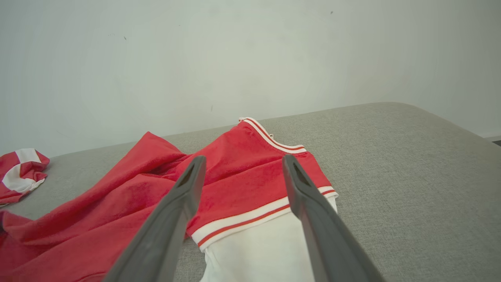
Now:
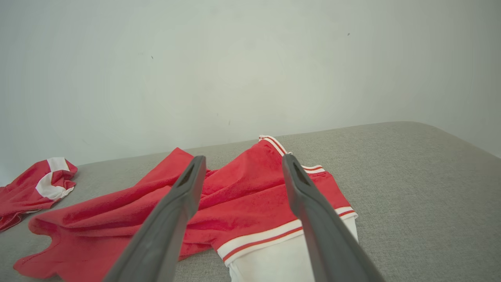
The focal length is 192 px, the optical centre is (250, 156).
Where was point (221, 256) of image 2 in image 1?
[196, 241]
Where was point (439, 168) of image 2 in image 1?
[419, 145]
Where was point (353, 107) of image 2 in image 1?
[337, 89]
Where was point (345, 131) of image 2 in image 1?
[327, 112]
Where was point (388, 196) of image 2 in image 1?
[368, 175]
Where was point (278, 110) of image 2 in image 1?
[261, 93]
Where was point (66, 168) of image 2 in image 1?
[37, 160]
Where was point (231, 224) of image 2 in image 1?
[207, 208]
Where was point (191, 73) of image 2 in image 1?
[168, 54]
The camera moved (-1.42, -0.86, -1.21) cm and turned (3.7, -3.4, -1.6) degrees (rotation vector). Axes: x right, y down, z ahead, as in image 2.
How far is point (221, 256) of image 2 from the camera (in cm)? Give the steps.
In image 1: (196, 241)
Lens distortion: small
Corrected for the turn = (196, 241) rotated by (-3.7, 3.4, 1.6) degrees = (204, 253)
Shift in x = 204 - 221 = -17 px
Pixels from centre = 204 - 250 = -46 px
Depth = (focal length * move right - pixels from centre * move ahead) / shift = (192 * (-1.42) - (-46) * (-1.21)) / (-17) = (-272.64 - 55.66) / (-17) = -328.3 / (-17) = 19.3 cm
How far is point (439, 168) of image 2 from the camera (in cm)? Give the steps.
In image 1: (419, 145)
Lens distortion: too large to triangulate
Depth: about 26.9 cm
